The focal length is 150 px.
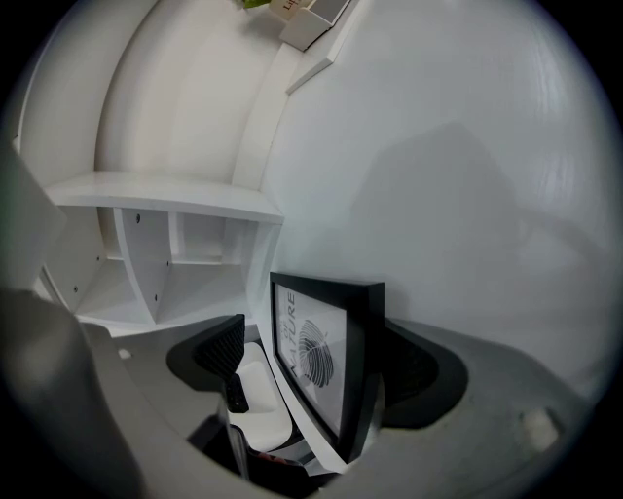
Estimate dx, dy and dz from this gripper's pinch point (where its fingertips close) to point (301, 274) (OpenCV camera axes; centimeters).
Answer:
(-0.3, -1.8, 7.9)

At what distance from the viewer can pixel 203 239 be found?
414 millimetres

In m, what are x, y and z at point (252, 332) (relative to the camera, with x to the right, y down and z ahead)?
(-0.328, 0.496, 0.750)

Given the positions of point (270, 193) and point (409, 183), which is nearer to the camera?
point (409, 183)

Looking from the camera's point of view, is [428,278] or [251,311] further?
[251,311]

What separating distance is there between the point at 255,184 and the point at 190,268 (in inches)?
12.78

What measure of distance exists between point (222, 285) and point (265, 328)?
19.1cm

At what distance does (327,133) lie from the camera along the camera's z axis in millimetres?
153

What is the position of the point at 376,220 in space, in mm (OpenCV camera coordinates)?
(50, -20, 103)

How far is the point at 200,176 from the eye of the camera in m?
0.319

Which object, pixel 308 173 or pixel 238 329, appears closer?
pixel 238 329

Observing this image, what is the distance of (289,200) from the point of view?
0.739 ft

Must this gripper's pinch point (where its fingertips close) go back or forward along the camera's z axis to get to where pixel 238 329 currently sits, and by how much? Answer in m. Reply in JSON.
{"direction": "back", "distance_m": 0.035}

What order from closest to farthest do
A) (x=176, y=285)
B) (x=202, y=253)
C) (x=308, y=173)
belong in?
(x=308, y=173) < (x=176, y=285) < (x=202, y=253)

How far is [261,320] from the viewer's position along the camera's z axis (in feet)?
1.020

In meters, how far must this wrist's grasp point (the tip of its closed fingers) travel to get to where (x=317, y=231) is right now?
0.091

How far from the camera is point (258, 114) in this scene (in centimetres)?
28.6

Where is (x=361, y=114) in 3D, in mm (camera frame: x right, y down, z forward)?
(51, -130, 111)

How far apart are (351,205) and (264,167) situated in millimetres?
345

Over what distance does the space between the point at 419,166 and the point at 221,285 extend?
472 millimetres

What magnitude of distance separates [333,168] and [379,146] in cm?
5.5

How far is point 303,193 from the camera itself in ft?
0.633

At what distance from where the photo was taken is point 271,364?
0.266 meters

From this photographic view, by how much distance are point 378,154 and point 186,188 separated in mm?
289

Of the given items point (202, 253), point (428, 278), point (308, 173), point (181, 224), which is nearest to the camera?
point (428, 278)

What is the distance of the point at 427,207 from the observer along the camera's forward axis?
0.072 meters

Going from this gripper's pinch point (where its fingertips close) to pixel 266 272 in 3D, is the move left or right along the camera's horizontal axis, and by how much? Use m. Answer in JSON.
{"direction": "left", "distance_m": 0.078}
